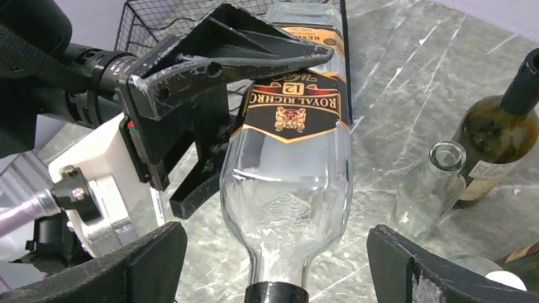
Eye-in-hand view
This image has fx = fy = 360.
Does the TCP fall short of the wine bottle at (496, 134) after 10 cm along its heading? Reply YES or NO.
YES

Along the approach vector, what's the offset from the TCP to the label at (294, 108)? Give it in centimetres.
8.0 cm

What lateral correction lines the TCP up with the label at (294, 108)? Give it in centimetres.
Right by 0.8 cm

